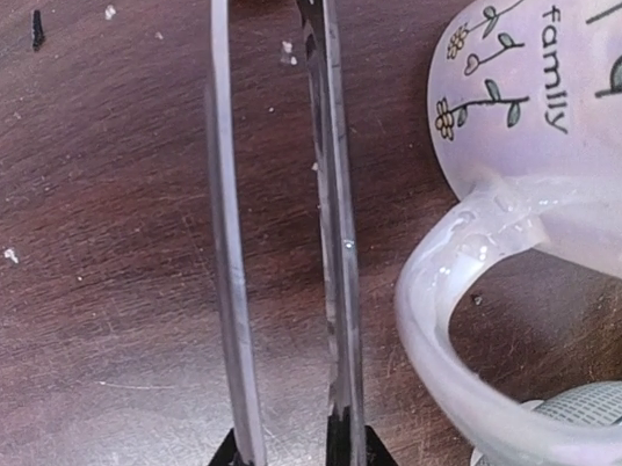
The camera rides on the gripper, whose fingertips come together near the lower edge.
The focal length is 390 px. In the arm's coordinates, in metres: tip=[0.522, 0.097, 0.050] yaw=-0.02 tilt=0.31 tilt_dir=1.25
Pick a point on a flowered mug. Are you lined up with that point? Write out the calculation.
Flowered mug: at (547, 72)
Where the gripper would land: (291, 381)
Error right in the image ≈ 0.043 m
Error up in the image ≈ 0.086 m
Image right, in the arm's axes = (cos(yaw), sin(yaw)) = (cos(-0.02), sin(-0.02)) = (1.000, -0.020)
Image up, in the arm's axes = (-sin(yaw), cos(yaw)) = (0.020, 1.000)
Move = error right × image right + error up × image up = 0.043 × (1.000, -0.020) + 0.086 × (0.020, 1.000) = (0.045, 0.085) m
Goal = tip + move = (0.522, 0.097) + (0.045, 0.085) = (0.567, 0.182) m
Length of the move = √(0.045² + 0.085²) = 0.096 m
Lined up (within 0.02 m)? 0.096 ≥ 0.02, so no
